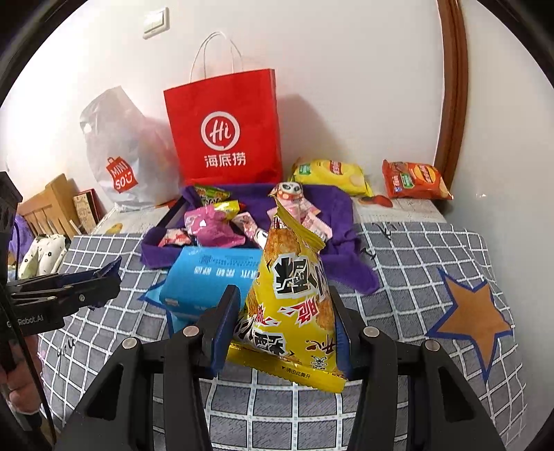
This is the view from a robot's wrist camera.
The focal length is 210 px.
[request] Estimate how far the surface at x=223, y=399 lies from the surface at x=248, y=113 in the physical scene. Roughly is fine.
[reply] about 439 millimeters
[request] Estimate how far the surface at x=203, y=159 lies from the surface at x=250, y=370 in the physical scene. Roughly is fine.
[reply] about 412 millimeters
[request] Estimate how far the surface at x=255, y=184 lies from the surface at x=162, y=318 in the physical scene. Roughly is fine.
[reply] about 313 millimeters
